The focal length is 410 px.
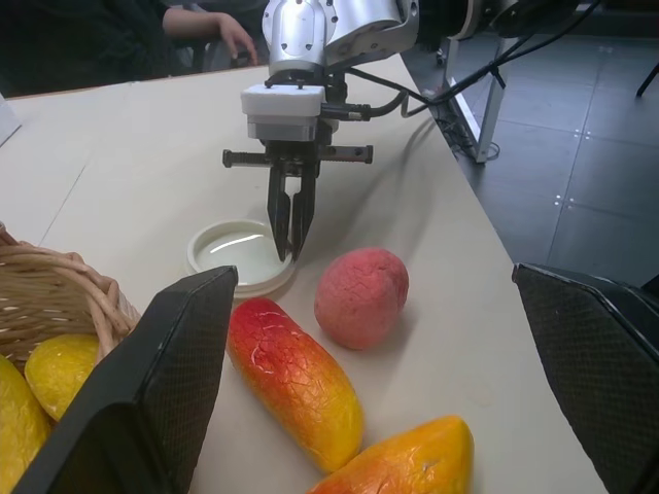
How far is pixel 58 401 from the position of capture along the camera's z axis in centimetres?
21.3

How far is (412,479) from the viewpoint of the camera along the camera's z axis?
0.169 m

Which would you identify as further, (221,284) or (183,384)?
(221,284)

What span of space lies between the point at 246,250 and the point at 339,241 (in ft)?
0.255

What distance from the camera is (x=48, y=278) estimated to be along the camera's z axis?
0.236m

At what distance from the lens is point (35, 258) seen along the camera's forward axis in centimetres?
22.4

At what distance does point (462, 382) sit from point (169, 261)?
0.246 m

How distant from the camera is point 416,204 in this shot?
36.2 cm

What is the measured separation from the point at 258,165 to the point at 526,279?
0.255 metres

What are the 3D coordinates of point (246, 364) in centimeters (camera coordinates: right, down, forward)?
(-4.9, 6.8, 24.0)

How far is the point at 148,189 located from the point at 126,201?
2.5 cm

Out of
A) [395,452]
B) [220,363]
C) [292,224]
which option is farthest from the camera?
[292,224]

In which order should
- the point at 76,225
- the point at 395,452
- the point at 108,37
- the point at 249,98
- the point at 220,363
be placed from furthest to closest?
the point at 108,37 > the point at 76,225 > the point at 249,98 > the point at 395,452 > the point at 220,363

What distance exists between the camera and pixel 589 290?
0.241ft

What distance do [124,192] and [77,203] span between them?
0.048 m

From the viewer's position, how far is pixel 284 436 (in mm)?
230

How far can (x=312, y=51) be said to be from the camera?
275 millimetres

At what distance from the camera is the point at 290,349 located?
0.752 feet

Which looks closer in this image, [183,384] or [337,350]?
[183,384]

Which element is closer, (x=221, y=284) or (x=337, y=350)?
(x=221, y=284)

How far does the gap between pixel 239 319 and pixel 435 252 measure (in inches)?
6.26

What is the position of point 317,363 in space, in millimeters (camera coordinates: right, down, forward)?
(-6, 62, 222)

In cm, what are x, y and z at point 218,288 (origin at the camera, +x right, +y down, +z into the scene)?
(-2.3, 0.8, 8.7)
